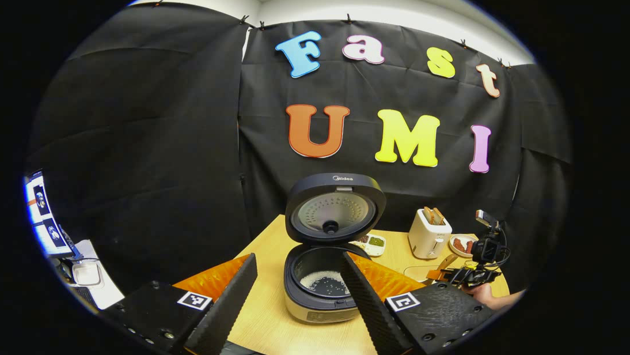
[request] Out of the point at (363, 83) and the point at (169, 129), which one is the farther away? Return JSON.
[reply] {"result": "point at (363, 83)"}
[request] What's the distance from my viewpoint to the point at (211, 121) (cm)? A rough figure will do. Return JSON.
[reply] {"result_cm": 74}
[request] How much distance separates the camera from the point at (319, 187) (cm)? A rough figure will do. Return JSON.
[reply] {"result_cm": 33}
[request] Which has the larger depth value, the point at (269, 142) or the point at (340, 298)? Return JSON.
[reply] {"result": "point at (269, 142)"}
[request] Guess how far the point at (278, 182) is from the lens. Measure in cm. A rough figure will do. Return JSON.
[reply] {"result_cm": 95}
